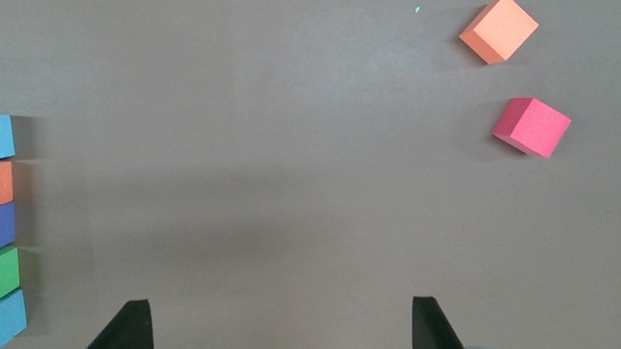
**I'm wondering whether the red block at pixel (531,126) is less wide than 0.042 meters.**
no

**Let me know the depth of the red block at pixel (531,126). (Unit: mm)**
585 millimeters

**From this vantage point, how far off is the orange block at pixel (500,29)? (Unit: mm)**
567 millimeters

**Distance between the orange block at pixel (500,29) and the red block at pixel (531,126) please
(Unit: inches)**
5.3 inches

